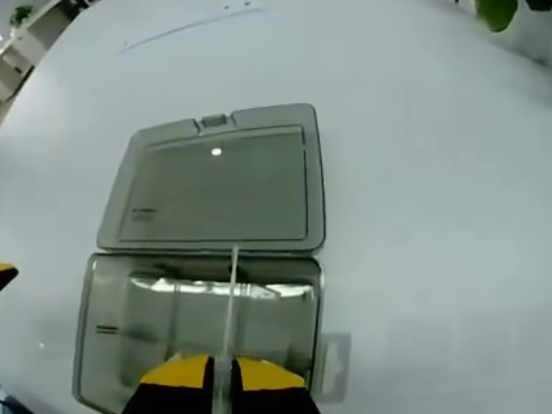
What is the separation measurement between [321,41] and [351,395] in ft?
1.12

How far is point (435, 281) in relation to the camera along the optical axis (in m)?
0.17

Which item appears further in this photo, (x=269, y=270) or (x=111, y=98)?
(x=111, y=98)

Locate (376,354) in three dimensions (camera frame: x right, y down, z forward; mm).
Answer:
(70, 92, 154)

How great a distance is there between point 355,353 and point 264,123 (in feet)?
0.58

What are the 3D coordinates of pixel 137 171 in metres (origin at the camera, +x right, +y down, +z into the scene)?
(-0.116, -0.032, 0.213)

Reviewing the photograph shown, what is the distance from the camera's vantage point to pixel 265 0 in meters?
0.35

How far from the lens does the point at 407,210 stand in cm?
18.9

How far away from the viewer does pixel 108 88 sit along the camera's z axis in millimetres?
336

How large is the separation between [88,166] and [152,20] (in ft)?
1.16

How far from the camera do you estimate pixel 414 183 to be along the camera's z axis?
0.644 feet

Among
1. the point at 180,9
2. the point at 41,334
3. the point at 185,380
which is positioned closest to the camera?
the point at 185,380

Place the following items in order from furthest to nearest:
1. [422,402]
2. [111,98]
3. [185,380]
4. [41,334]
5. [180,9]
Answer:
[180,9]
[111,98]
[41,334]
[422,402]
[185,380]

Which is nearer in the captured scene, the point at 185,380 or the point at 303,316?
the point at 185,380

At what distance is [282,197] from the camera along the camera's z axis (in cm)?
17.9

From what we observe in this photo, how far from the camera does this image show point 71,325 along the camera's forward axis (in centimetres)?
19.3

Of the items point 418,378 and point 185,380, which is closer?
point 185,380

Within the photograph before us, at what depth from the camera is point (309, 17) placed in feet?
1.01

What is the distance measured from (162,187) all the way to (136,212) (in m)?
0.03

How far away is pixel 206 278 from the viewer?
0.623ft

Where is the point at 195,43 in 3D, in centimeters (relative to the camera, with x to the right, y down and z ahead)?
(-10.1, -23.3, 32.9)

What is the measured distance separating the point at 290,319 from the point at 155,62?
37.1 centimetres

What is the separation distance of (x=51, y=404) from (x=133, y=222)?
22.7cm
